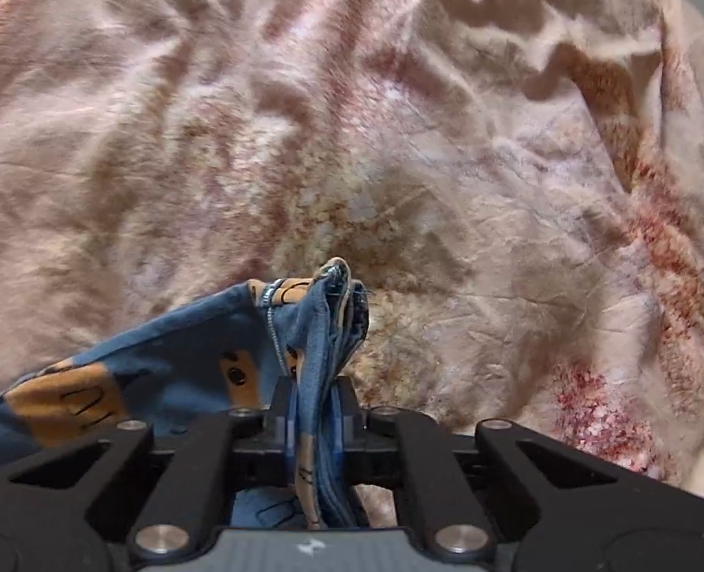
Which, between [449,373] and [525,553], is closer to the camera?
[525,553]

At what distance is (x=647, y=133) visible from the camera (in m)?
0.382

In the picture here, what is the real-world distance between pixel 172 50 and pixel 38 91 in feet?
0.240

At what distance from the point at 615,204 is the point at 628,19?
25.2cm

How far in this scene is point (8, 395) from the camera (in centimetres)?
16.4

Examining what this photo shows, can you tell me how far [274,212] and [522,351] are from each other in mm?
147

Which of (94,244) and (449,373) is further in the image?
(449,373)

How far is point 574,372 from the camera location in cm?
28.1

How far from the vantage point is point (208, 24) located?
0.248 m

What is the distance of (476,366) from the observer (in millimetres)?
254

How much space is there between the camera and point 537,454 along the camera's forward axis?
0.085 m

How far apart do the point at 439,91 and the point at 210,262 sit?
0.161 metres

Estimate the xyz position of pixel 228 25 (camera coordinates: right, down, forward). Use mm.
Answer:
(-67, -146, 255)

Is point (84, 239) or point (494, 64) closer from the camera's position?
point (84, 239)

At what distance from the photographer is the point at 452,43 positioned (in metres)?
0.295

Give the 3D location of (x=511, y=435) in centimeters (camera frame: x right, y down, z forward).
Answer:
(3.0, 2.8, 8.9)

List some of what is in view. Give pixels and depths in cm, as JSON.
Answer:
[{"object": "bed", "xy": [239, 65], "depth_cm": 25.1}]

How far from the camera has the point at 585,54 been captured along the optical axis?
339 millimetres
